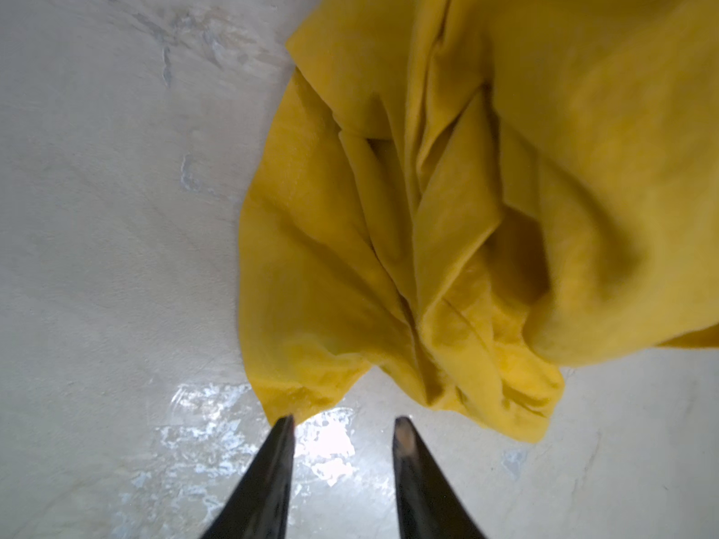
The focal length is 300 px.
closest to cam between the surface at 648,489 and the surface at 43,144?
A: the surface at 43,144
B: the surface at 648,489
A
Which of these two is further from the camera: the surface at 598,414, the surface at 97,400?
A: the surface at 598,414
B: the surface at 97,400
A
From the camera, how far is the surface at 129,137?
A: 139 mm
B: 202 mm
A
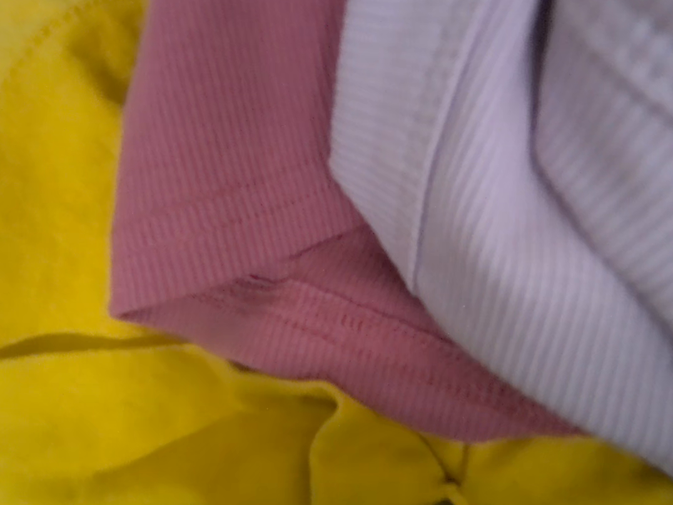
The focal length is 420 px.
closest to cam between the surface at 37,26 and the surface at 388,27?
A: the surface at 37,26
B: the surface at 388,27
B
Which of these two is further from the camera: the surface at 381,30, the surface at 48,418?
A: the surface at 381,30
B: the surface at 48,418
B
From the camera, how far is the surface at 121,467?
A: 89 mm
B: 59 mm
A
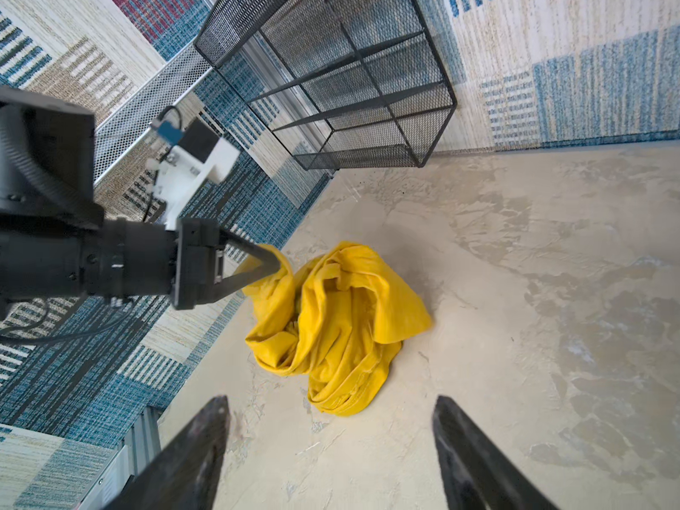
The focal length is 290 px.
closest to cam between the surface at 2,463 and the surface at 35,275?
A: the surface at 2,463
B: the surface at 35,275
B
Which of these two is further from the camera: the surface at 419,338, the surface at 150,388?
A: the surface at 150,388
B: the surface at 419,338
A
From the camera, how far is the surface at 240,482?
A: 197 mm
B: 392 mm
B
